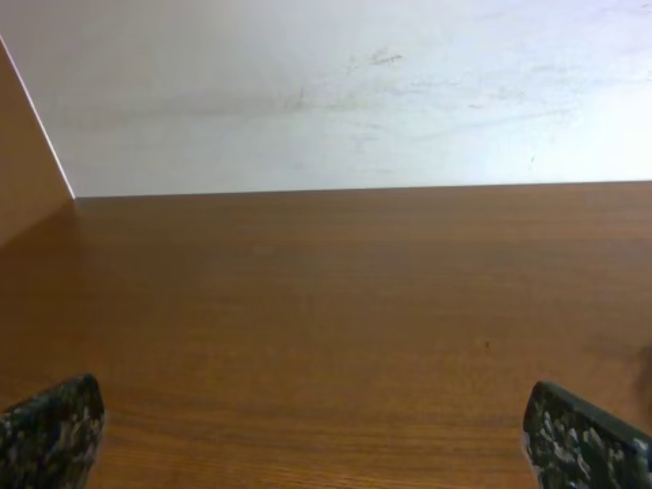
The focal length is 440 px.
The spot at (218, 129) is at a depth of 630 mm.
The spot at (207, 118) lies at a distance from the spot at (272, 457) of about 485 mm.
Measured from the camera, the spot at (592, 432) is 75 mm away.
The estimated depth of the spot at (330, 107) from the camera is 588 mm.
From where the picture was taken, the spot at (582, 424) is about 78 mm away.
The camera is separated from the spot at (518, 207) by 539 mm.
The camera sees the spot at (207, 118) at a depth of 624 mm.
The z-distance from the camera to the spot at (272, 457) is 280 mm.
